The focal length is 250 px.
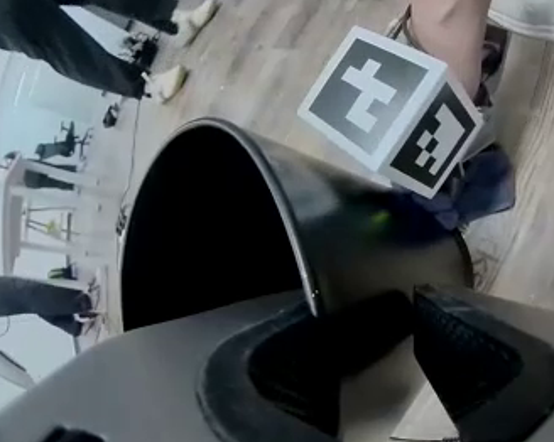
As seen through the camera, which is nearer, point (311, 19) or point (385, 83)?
point (385, 83)

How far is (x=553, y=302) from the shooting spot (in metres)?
0.16

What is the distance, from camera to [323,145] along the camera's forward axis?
1.309 feet

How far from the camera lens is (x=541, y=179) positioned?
16.8cm

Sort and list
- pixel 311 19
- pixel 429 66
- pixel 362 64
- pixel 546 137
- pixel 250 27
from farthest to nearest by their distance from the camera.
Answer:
pixel 250 27
pixel 311 19
pixel 546 137
pixel 362 64
pixel 429 66

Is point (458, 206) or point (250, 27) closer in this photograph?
point (458, 206)

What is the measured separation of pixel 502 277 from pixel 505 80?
0.796ft

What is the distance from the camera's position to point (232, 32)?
2.428 ft

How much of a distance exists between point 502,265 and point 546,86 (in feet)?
0.73

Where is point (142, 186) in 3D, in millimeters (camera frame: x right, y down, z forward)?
(-102, -22, 199)

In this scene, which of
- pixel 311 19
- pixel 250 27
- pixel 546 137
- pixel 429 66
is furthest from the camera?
pixel 250 27

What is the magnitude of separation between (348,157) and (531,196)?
252 millimetres

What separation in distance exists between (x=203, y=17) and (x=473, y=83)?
4.256 feet

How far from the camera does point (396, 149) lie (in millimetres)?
106

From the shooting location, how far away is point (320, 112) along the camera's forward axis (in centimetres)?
13.2

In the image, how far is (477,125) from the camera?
0.11 meters

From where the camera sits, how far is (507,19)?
16.1 cm

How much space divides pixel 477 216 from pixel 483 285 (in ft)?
0.26

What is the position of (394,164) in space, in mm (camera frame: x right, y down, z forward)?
(56, -27, 112)

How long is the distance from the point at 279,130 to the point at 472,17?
0.42 metres

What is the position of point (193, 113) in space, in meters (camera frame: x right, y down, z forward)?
(-0.287, -0.330, 0.821)

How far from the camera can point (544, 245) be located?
0.552ft
